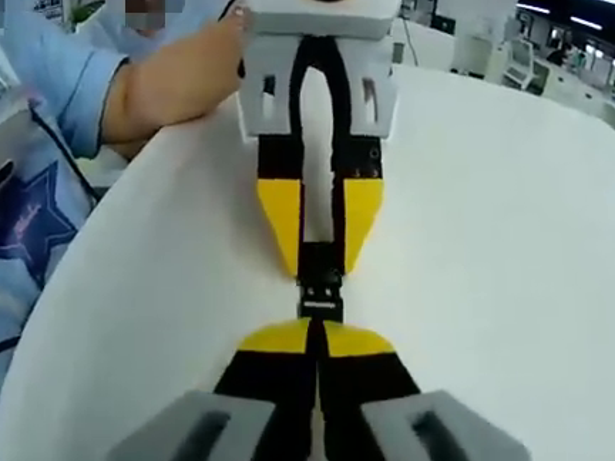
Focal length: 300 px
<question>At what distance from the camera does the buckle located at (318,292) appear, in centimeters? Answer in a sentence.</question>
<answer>Seen from the camera, the buckle located at (318,292) lies at a depth of 14.5 centimeters.</answer>
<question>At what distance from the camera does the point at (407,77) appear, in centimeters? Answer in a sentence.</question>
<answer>Seen from the camera, the point at (407,77) lies at a depth of 49.1 centimeters.</answer>
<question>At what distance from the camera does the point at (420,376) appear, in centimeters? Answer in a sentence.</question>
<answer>Seen from the camera, the point at (420,376) lies at a depth of 12.1 centimeters.</answer>
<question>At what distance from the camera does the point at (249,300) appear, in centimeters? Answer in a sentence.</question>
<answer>Seen from the camera, the point at (249,300) lies at a depth of 15.0 centimeters.</answer>
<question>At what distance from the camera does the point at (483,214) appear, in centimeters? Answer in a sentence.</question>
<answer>Seen from the camera, the point at (483,214) lies at a depth of 20.8 centimeters.</answer>
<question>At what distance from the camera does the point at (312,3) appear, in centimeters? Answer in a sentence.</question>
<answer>Seen from the camera, the point at (312,3) lies at a depth of 9.6 centimeters.</answer>
